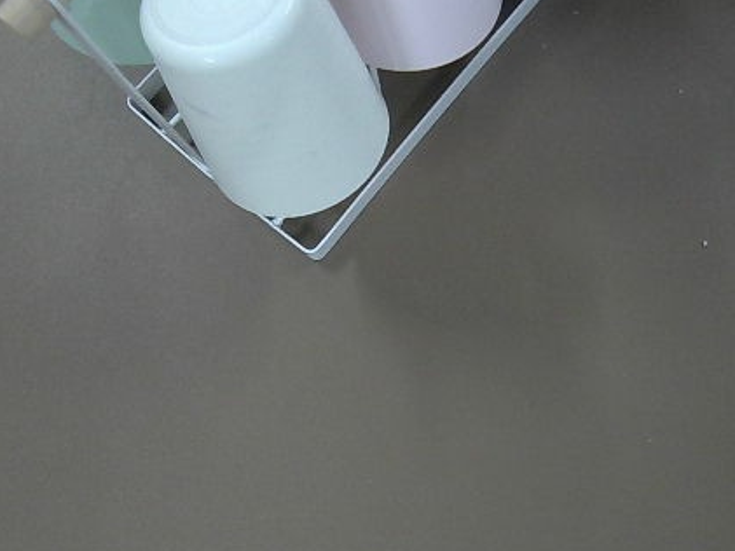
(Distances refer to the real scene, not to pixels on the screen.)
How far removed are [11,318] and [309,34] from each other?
251 millimetres

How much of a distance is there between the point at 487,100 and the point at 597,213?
81 mm

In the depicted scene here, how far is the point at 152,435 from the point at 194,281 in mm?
79

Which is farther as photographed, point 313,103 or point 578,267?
point 578,267

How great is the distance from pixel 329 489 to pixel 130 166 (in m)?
0.198

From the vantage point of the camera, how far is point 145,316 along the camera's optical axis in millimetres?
418

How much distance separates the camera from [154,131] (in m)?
0.440

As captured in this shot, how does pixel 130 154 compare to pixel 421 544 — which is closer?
pixel 421 544

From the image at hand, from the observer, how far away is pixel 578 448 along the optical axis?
368mm

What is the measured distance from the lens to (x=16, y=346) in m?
0.426

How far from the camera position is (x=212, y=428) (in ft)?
1.310

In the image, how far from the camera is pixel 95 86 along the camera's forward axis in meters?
0.453

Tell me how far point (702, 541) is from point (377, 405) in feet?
0.527

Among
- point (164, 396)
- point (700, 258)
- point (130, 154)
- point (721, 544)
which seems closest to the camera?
point (721, 544)

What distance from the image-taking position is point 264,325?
40.7 cm

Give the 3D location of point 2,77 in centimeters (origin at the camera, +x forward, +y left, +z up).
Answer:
(46.3, 19.9, 10.8)

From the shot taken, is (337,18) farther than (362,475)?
No

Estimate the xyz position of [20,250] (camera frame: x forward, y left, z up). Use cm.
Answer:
(43.8, 18.1, 1.3)

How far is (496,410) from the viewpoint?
379 millimetres

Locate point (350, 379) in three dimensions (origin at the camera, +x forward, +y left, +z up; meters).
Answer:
(0.394, 0.008, -0.051)

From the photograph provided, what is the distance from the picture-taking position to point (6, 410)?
1.374ft

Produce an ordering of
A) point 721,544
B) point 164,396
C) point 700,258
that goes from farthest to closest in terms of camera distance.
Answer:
point 164,396
point 700,258
point 721,544

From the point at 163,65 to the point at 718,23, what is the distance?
0.923 ft
